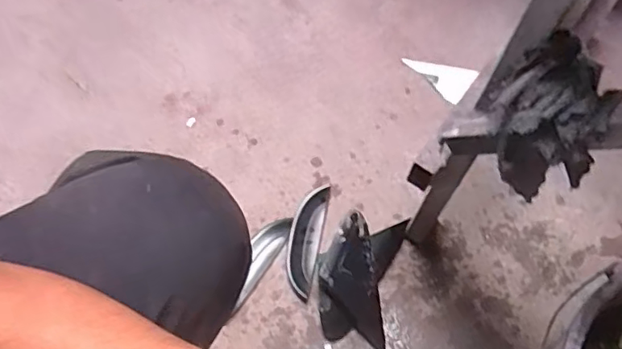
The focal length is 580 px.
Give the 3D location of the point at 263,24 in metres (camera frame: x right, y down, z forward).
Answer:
(-0.076, -0.233, 0.946)

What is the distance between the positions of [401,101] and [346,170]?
0.14 m

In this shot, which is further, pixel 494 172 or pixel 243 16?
pixel 243 16

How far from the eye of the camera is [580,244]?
30.47 inches

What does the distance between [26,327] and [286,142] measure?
617 mm

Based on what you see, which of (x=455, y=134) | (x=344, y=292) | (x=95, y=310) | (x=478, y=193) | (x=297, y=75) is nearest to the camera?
(x=95, y=310)

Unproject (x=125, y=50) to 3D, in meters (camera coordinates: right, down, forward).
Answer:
(-0.288, -0.190, 0.924)

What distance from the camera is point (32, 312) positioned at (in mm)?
257

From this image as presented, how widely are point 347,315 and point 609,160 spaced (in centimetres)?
45.2

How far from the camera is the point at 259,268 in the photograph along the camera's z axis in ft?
2.46

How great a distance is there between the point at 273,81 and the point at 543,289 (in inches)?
19.21

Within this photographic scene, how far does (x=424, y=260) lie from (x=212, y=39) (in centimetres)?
47.3

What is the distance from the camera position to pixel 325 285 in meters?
0.69

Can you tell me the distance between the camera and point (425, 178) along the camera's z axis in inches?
24.27

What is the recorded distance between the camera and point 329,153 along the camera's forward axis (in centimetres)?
83.6

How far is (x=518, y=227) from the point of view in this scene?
0.78m

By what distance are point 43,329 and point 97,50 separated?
0.77m

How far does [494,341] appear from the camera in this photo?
716 millimetres

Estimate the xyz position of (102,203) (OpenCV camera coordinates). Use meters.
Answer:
(-0.120, 0.017, 0.331)

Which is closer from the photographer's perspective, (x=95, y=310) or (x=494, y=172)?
(x=95, y=310)

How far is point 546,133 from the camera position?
426 millimetres

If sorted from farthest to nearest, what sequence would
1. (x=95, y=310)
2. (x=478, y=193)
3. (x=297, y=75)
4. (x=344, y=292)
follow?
(x=297, y=75), (x=478, y=193), (x=344, y=292), (x=95, y=310)
